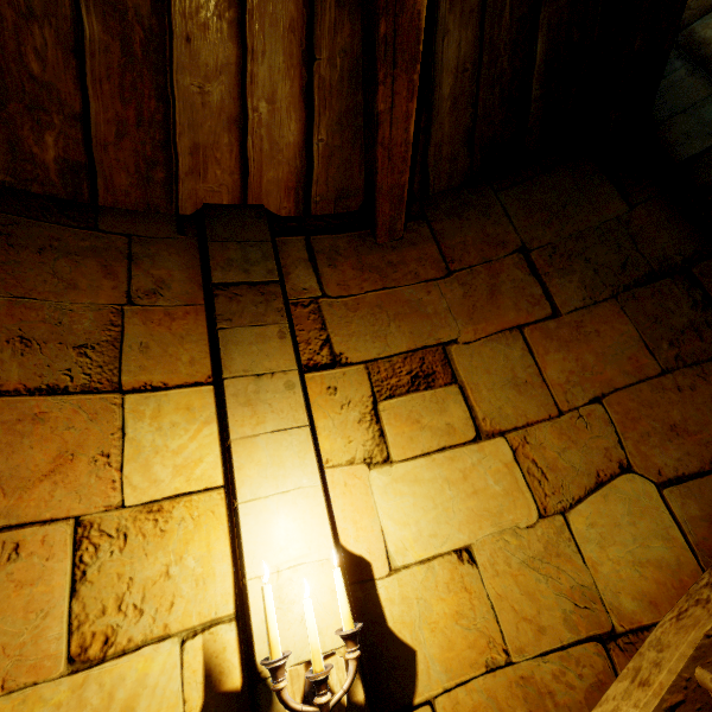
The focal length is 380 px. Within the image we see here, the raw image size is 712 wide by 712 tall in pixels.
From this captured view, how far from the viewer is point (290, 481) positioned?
85.3 inches

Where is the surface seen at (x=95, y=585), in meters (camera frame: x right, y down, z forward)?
(-1.21, 1.07, 1.79)

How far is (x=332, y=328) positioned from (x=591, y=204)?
230 centimetres

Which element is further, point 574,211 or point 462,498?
point 574,211

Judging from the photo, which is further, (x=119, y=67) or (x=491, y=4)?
(x=491, y=4)

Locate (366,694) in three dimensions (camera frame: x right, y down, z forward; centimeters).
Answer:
(5, 165, 186)

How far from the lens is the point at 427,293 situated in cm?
304

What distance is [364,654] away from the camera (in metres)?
1.99

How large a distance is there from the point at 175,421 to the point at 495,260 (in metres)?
2.63

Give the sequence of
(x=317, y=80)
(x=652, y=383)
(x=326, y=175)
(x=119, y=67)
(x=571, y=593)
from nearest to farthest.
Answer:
(x=119, y=67)
(x=571, y=593)
(x=317, y=80)
(x=652, y=383)
(x=326, y=175)

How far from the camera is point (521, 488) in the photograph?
7.97 ft

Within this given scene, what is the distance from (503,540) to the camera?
231cm

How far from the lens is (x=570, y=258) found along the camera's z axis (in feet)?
9.65

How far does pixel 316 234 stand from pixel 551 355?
6.85 feet

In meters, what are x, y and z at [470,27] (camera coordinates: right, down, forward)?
(0.70, -2.00, 2.28)

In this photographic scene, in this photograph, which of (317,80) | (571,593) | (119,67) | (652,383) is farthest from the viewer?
(652,383)

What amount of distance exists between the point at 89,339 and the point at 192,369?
23.5 inches

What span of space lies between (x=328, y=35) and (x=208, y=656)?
3.31m

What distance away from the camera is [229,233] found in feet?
9.41

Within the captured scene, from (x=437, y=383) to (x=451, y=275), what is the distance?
95 centimetres

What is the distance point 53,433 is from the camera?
6.53 ft

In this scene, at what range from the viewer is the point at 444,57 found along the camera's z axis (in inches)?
94.5

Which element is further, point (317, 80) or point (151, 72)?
point (317, 80)
